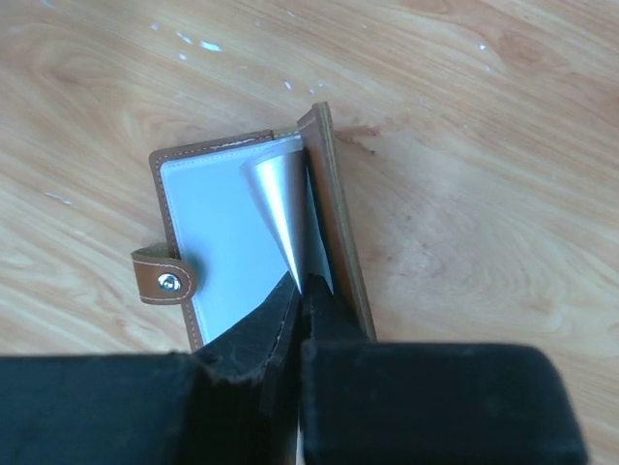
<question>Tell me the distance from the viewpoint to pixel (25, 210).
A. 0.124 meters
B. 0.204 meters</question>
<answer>B.</answer>
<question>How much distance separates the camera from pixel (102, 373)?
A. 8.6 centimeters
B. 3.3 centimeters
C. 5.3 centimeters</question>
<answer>B.</answer>
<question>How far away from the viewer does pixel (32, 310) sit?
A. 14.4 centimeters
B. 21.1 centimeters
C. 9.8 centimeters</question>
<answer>B.</answer>
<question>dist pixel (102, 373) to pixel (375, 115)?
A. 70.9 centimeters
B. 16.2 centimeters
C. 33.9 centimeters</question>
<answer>B.</answer>
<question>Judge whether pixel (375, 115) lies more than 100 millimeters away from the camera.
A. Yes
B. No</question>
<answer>A.</answer>
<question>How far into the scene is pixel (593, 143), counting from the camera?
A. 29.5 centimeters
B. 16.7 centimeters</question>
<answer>B.</answer>
